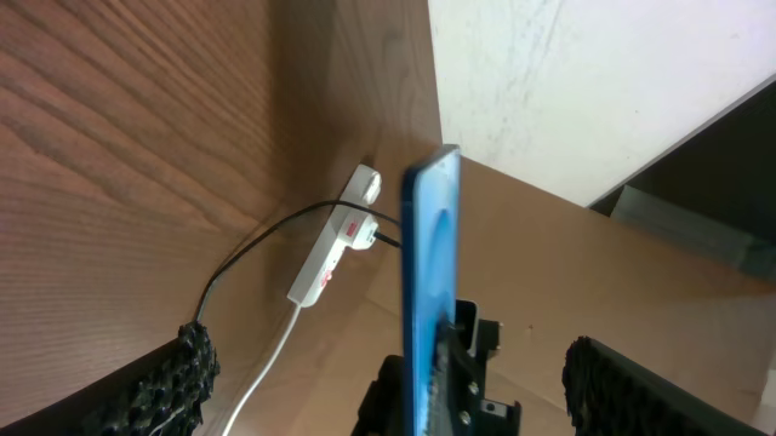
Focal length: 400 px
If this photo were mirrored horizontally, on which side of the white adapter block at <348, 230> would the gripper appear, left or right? Left.
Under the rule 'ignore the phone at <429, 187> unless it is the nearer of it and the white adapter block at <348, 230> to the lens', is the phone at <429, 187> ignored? No.
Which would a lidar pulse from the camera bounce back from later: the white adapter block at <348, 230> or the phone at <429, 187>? The white adapter block.
